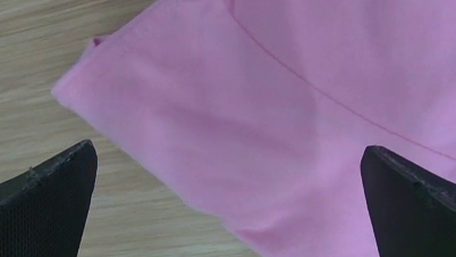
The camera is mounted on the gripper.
The straight-line distance between the gripper tips and the pink cloth at column 408, row 6 is 111 millimeters.
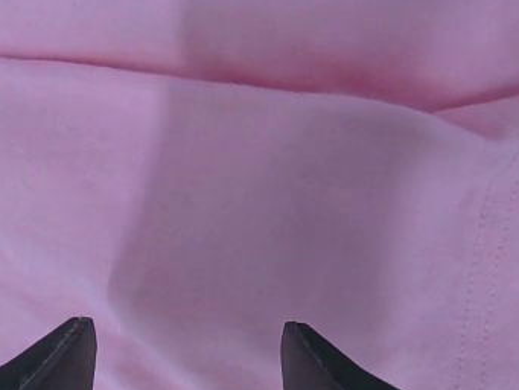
The straight-line distance between the gripper tips and the pink cloth at column 195, row 124 is 62 millimeters.
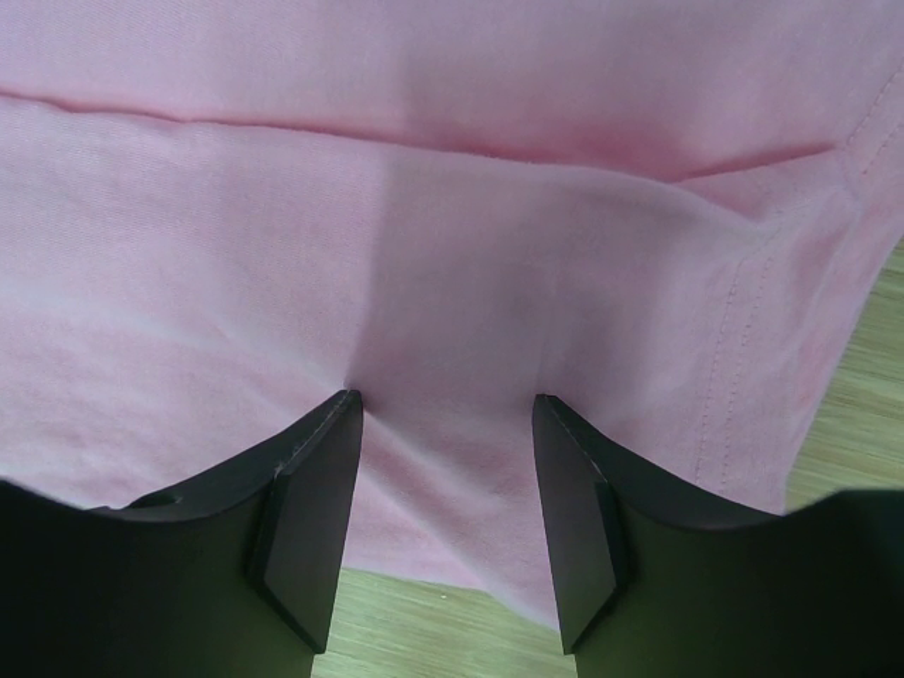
The straight-line distance between the gripper tips and the pink cloth at column 626, row 208 is 69 millimeters.
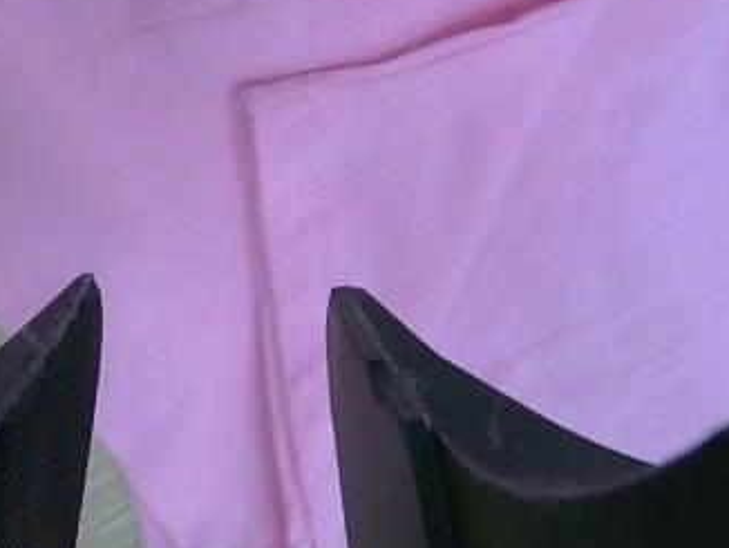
The straight-line distance between the gripper tips and the pink cloth at column 513, row 3 is 137 millimeters.
